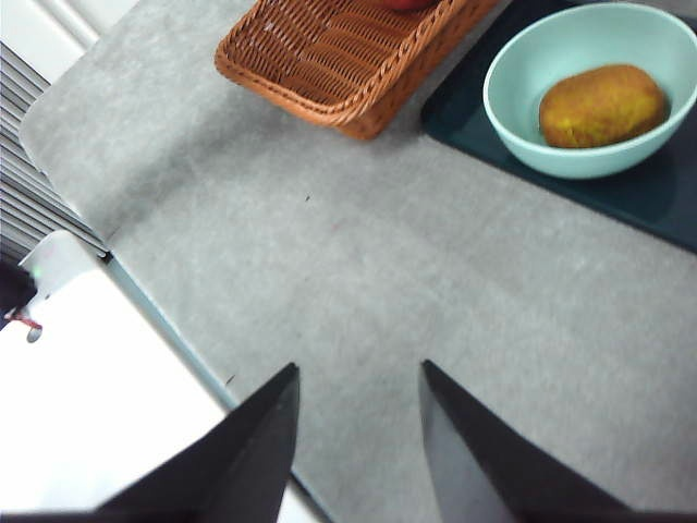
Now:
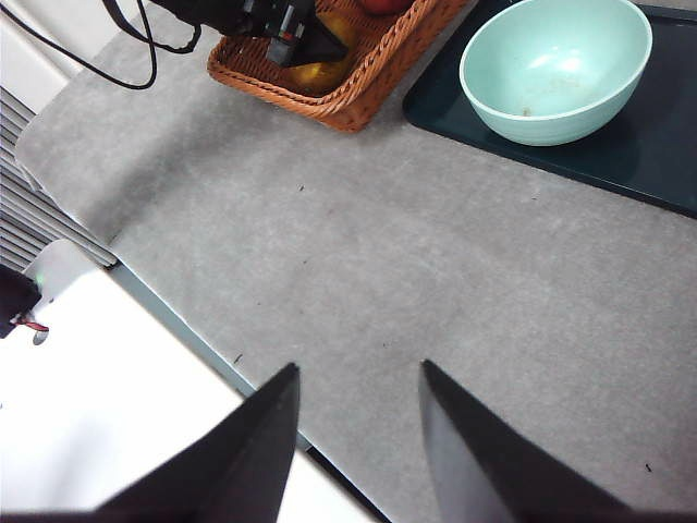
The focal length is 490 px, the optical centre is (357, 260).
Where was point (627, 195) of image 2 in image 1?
[662, 238]
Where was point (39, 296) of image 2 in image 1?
[35, 291]
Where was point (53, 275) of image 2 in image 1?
[51, 269]
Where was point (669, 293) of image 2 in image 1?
out of view
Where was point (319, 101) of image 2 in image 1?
[329, 110]
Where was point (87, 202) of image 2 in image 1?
[88, 193]
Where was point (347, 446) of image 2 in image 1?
[338, 490]
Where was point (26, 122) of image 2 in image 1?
[38, 93]
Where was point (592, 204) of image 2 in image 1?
[622, 245]
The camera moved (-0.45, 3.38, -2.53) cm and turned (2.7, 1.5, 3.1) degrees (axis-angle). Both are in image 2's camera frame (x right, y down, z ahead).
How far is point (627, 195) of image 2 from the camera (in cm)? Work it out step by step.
Same point in image 1: (662, 238)
Lens distortion: small
With the camera's turn undone = (662, 238) rotated by (-2.7, -1.5, -3.1) degrees = (643, 245)
Disparity in y = 245 - 195 = 50 px
Pixels from centre = 245 - 260 = -15 px
Depth = (focal length * move down - pixels from centre * move ahead) / disparity = (490 * 3.38 - (-15) * (-2.53)) / 50 = (1656.2 - 37.95) / 50 = 1618.25 / 50 = 32.4 cm
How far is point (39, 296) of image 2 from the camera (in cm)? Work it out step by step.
Same point in image 1: (35, 291)
Lens distortion: small
With the camera's turn undone = (35, 291) rotated by (-2.7, -1.5, -3.1) degrees = (17, 333)
Disparity in y = 333 - 296 = 37 px
Pixels from centre = 333 - 260 = 73 px
Depth = (focal length * move down - pixels from centre * move ahead) / disparity = (490 * 3.38 - 73 * (-2.53)) / 37 = (1656.2 - (-184.69)) / 37 = 1840.89 / 37 = 49.8 cm
